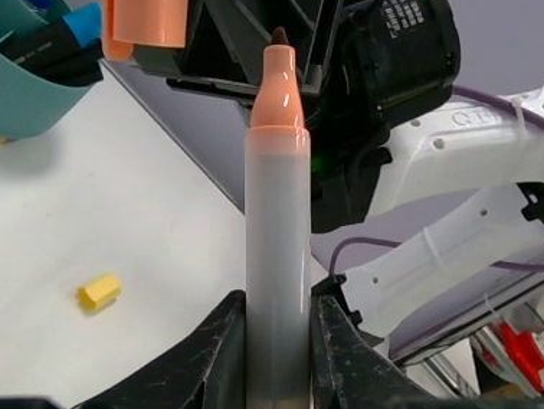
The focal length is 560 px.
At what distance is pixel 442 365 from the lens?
1092 mm

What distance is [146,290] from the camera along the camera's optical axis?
0.567m

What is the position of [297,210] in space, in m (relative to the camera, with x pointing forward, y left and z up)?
(0.122, -0.006, -0.002)

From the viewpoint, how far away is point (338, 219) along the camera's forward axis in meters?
0.368

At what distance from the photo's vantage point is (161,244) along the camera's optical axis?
2.076ft

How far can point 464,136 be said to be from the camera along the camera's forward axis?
1.226ft

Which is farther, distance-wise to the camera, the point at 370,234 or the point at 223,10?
the point at 370,234

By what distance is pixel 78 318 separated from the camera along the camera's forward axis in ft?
1.572

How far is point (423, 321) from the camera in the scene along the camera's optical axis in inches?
35.67

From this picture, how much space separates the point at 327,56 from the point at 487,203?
0.315m

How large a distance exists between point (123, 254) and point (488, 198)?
35.6cm

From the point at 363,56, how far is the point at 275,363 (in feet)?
0.698

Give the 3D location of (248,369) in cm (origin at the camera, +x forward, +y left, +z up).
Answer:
(9.1, 0.4, -2.7)

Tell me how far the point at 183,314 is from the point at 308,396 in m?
0.527

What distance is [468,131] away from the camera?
1.235 ft

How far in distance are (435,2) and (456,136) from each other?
10.7 centimetres

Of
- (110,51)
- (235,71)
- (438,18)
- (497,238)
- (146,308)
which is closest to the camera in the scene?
(110,51)

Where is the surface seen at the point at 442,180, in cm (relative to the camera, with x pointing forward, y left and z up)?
(39.0, -11.9, 1.6)

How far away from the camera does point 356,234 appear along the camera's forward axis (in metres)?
0.871

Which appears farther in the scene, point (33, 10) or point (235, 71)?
point (33, 10)

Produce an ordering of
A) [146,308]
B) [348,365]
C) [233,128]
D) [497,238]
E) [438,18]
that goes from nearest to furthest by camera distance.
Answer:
[348,365] → [438,18] → [497,238] → [146,308] → [233,128]

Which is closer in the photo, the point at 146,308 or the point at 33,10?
the point at 33,10

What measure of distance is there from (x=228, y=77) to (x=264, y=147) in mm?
103
